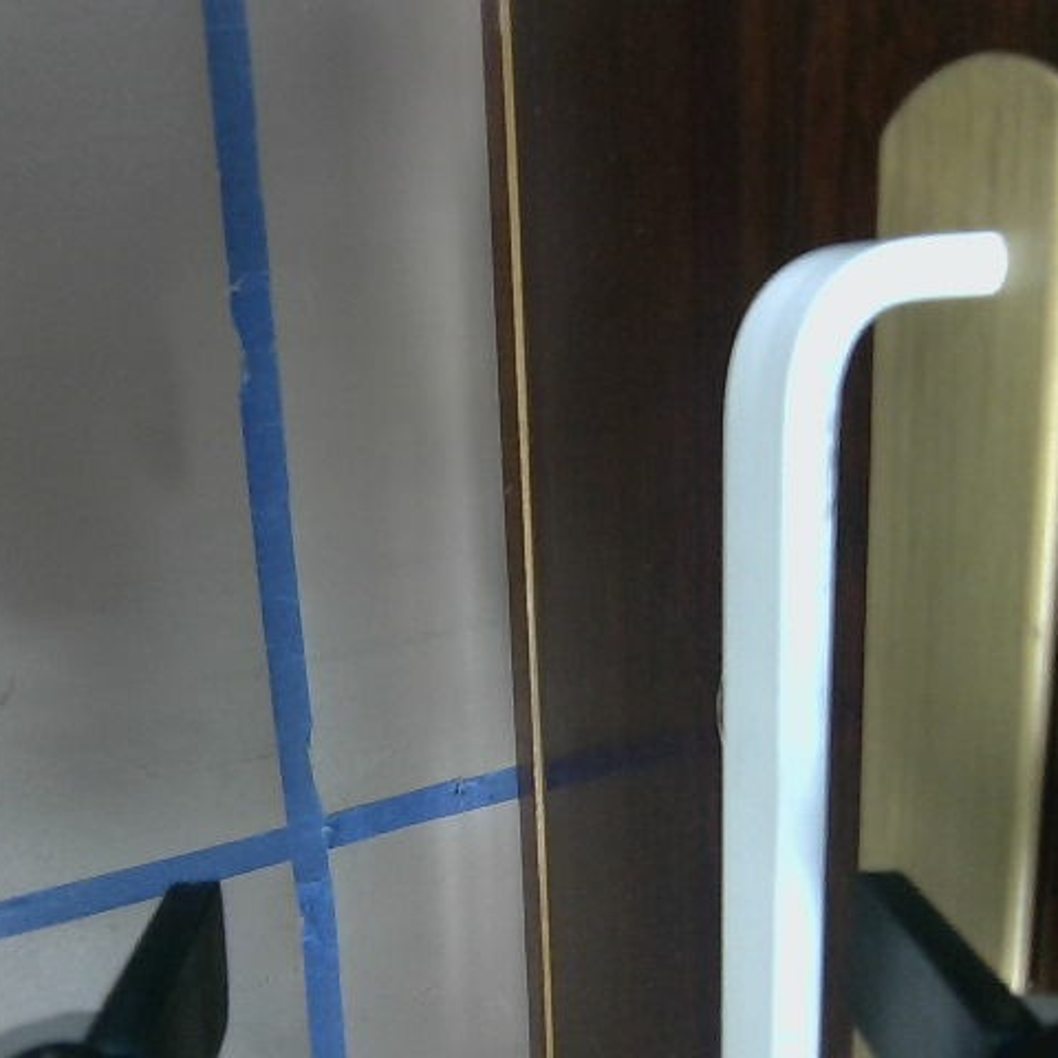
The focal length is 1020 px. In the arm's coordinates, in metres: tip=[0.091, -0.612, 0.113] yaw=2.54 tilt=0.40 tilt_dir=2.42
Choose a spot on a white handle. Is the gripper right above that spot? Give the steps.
White handle: at (776, 664)
Going straight down, the gripper lands at: (322, 684)
Error right in the image ≈ 0.016 m
Error up in the image ≈ 0.046 m
Image right, in the arm's axes = (cos(yaw), sin(yaw)) = (cos(2.54), sin(2.54)) = (-0.824, 0.566)
Image up, in the arm's axes = (-sin(yaw), cos(yaw)) = (-0.566, -0.824)
Move = error right × image right + error up × image up = 0.016 × (-0.824, 0.566) + 0.046 × (-0.566, -0.824) = (-0.039, -0.029) m
New position = tip + move = (0.091, -0.612) + (-0.039, -0.029) = (0.052, -0.641) m
Distance to move = √((-0.039)² + (-0.029)²) = 0.049 m
Lined up (within 0.02 m)? 0.049 ≥ 0.02, so no
